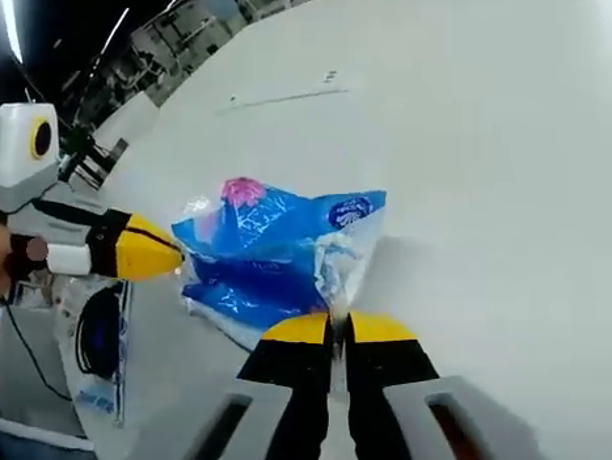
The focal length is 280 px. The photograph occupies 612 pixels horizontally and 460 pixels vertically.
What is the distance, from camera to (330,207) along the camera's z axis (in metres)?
0.15

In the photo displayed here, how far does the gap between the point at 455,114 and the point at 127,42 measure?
5.83 meters

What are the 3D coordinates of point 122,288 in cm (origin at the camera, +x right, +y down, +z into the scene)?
(-22.2, 7.9, 27.7)

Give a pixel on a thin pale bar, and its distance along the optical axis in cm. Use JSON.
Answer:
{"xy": [286, 92], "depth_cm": 33.5}

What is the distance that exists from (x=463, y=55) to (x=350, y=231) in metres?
0.24

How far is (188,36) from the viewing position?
3778 mm

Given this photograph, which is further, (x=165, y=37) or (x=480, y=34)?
(x=165, y=37)

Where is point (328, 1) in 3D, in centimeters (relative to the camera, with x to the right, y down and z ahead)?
(4.7, -62.4, 57.1)

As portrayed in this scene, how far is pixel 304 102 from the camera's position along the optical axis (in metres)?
0.30

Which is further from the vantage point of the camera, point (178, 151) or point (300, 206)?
point (178, 151)

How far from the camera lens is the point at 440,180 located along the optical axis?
0.16 meters

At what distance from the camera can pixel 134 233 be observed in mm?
160

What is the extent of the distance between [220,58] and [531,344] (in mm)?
941

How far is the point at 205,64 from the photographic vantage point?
0.79 m

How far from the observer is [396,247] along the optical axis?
0.16m

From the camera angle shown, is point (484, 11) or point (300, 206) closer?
point (300, 206)

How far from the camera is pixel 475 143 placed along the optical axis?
16.2 centimetres

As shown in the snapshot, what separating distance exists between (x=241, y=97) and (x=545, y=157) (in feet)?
1.39
